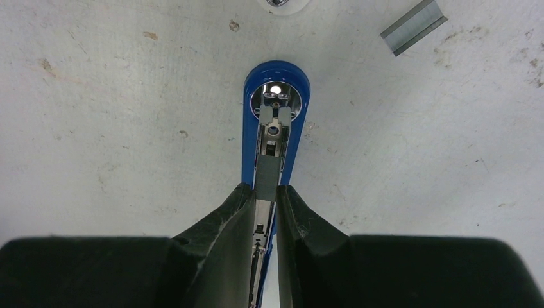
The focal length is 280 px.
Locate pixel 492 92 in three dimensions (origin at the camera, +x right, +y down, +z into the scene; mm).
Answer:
(125, -34, 154)

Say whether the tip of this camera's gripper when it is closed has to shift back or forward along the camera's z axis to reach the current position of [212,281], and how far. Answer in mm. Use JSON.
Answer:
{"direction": "back", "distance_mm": 98}

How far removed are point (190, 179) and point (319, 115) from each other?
4.26 inches

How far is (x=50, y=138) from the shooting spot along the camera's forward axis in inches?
7.40

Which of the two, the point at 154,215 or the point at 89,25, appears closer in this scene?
the point at 89,25

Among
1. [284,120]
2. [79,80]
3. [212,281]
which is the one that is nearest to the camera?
[212,281]

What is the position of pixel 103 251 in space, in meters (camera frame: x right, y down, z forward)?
(-0.019, 0.011, 0.032)

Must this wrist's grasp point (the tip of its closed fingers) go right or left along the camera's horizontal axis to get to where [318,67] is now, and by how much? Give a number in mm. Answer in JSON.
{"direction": "right", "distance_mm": 29}

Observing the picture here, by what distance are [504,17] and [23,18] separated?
0.760ft

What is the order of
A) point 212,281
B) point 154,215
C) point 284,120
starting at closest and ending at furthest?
point 212,281 < point 284,120 < point 154,215

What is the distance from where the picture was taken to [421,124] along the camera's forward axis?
0.170 m

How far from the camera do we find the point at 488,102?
0.521ft

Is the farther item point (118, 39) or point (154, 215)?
point (154, 215)

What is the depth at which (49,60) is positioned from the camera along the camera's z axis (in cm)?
15.1

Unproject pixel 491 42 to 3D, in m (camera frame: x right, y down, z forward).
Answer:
(0.110, -0.055, 0.136)

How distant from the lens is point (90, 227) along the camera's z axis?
0.852 ft

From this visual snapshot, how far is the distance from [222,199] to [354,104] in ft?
0.414

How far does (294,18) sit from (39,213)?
0.275 meters

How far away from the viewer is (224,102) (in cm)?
16.5

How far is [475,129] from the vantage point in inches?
6.74

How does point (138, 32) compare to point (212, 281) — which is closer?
point (212, 281)

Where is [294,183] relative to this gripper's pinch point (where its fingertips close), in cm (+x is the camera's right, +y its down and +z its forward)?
(2.1, 0.4, 5.9)

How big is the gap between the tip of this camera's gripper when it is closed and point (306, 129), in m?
0.050

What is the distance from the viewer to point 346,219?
0.237m

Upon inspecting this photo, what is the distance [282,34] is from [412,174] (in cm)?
13.6

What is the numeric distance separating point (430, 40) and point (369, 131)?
59 millimetres

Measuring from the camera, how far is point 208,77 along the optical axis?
0.154 m
